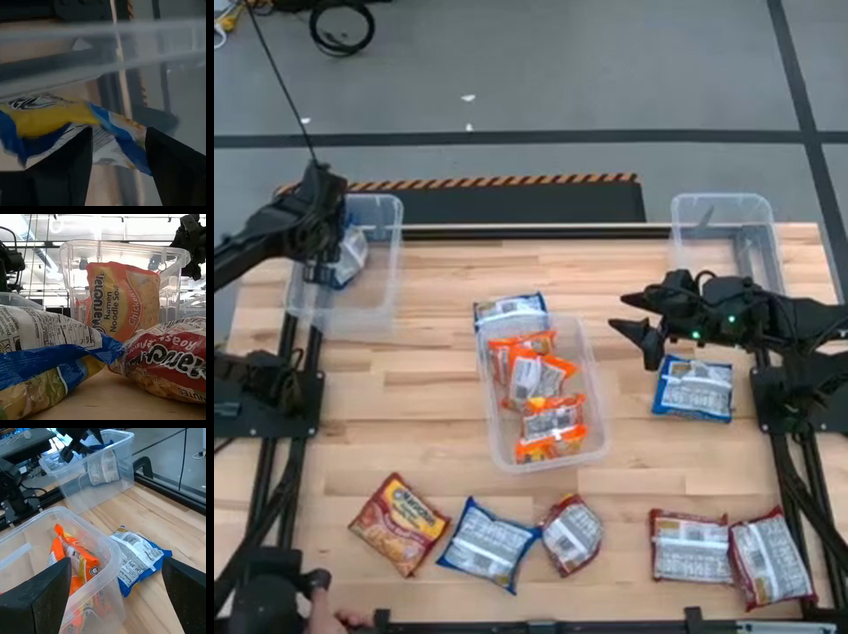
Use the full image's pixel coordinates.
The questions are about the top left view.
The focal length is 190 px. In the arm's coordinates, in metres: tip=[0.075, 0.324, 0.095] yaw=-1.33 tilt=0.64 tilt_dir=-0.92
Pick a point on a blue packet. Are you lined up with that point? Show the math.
Blue packet: pixel (58, 122)
Where the gripper would land if lowered straight down: (121, 136)
Error right in the image ≈ -0.033 m
Error up in the image ≈ 0.009 m
Image right, in the arm's axes = (cos(yaw), sin(yaw)) = (cos(-1.33), sin(-1.33)) = (0.238, -0.971)
Image up, in the arm's axes = (-sin(yaw), cos(yaw)) = (0.971, 0.238)
Move = error right · image right + error up · image up = -0.033 · (0.238, -0.971) + 0.009 · (0.971, 0.238) = (0.001, 0.034) m
New position = tip + move = (0.075, 0.324) + (0.001, 0.034) = (0.076, 0.358) m
Length of the move = √(0.001² + 0.034²) = 0.034 m
Lined up (within 0.02 m)? 0.034 ≥ 0.02, so no
